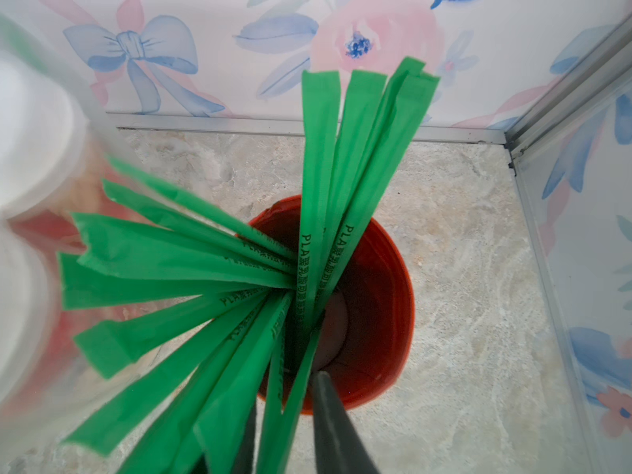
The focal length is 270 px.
Estimate the distance that separates the spot at <31, 270> and the spot at <255, 18>. I need it in mm. No need to be exact. Answer: Roughly 281mm in a straight line.
Guess how far the spot at <405, 191> is from the lens. I need it in mm. No need to be exact. Answer: Around 344mm.
Work out how far the spot at <255, 18> is from the camera's viewpoint. I need it in mm. No need to be exact. Answer: It's 266mm away.
what's the real distance the spot at <330, 456> to the spot at <170, 156>
I need it in mm. No need to be exact. Answer: It comes to 355mm.
What's the z-distance of the spot at <330, 456> from the camera? I need it in mm. No need to be exact. Answer: About 64mm.
What's nearer the camera in this picture, the spot at <241, 444> or the spot at <31, 270>? Answer: The spot at <241, 444> is closest.
Give me the range from the camera to the spot at <491, 197>. I need it in mm. No need to be exact. Answer: It's roughly 354mm from the lens.
Check whether the distance from the camera to the spot at <170, 156> exceeds 210mm. Answer: Yes
